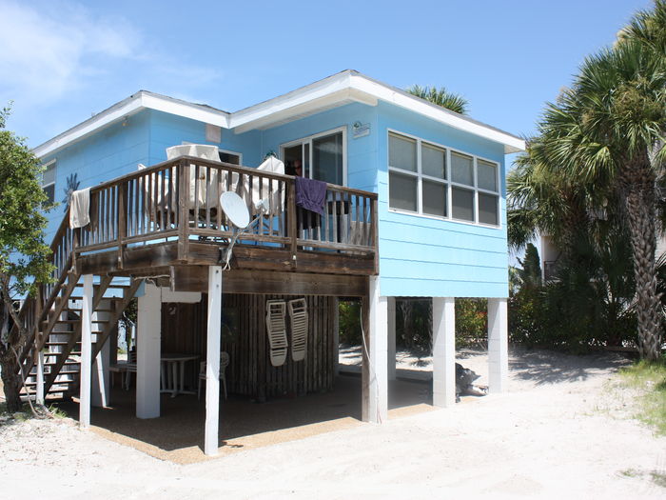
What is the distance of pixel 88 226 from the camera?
9.44 m

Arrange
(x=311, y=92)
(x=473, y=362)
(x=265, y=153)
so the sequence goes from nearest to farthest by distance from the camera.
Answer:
(x=311, y=92) < (x=265, y=153) < (x=473, y=362)

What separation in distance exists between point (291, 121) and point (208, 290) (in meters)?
4.74

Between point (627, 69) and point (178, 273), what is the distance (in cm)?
996

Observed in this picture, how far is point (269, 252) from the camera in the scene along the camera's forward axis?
8.16m

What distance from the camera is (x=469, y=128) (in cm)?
1145

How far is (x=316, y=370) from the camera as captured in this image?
42.8 ft

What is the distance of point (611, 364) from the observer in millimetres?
14312

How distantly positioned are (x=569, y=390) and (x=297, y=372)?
18.4ft

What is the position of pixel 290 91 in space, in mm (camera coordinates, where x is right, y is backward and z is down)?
(-717, -10078, -2674)

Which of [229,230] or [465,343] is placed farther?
[465,343]

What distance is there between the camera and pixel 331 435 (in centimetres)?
876

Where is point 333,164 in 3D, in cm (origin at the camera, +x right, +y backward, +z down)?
(1, -1059, -152)

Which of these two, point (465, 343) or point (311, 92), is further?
point (465, 343)

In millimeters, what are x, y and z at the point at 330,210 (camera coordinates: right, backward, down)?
(-38, -9461, -620)

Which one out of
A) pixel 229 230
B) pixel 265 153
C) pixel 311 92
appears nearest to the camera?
pixel 229 230

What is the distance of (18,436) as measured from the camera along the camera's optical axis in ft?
27.5

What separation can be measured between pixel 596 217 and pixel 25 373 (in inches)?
544

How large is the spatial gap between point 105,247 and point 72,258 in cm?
132

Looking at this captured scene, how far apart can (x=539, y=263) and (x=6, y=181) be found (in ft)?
73.3

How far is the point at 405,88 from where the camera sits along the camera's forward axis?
18531mm

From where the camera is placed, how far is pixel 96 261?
925 cm

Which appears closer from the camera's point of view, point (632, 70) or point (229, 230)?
point (229, 230)
